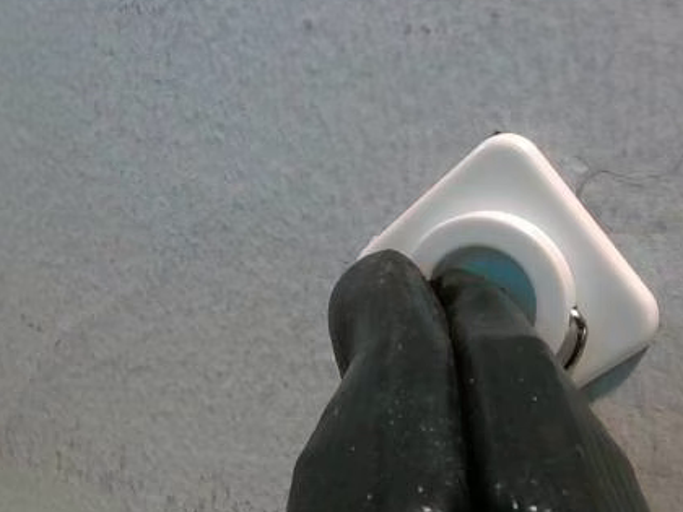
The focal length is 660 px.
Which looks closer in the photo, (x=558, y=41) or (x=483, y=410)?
(x=483, y=410)

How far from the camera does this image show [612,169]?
10.6cm

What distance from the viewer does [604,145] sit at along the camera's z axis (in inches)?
4.20

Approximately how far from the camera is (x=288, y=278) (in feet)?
0.484

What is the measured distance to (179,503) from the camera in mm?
183

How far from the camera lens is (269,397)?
0.158 meters

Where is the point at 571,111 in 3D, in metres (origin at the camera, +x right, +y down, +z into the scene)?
(0.039, -0.024, 0.109)

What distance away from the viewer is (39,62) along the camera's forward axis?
0.178 m

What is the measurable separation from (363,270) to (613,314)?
0.043m

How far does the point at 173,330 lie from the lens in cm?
17.1

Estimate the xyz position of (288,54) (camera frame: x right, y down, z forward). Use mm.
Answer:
(-10, -41, 137)

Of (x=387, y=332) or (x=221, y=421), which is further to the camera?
(x=221, y=421)

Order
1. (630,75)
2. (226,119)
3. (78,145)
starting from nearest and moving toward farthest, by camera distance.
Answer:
(630,75)
(226,119)
(78,145)

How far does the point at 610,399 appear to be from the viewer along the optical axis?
0.112 metres

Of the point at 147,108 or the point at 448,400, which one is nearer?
the point at 448,400

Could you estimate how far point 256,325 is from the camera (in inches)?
6.11

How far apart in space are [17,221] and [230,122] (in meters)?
0.084

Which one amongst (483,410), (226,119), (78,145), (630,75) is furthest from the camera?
(78,145)

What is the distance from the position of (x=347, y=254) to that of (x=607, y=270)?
0.053 meters

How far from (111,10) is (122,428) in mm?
109

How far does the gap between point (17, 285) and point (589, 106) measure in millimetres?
168

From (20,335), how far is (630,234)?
17.6cm

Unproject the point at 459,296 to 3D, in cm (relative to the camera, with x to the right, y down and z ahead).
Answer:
(1.9, 0.7, 10.6)
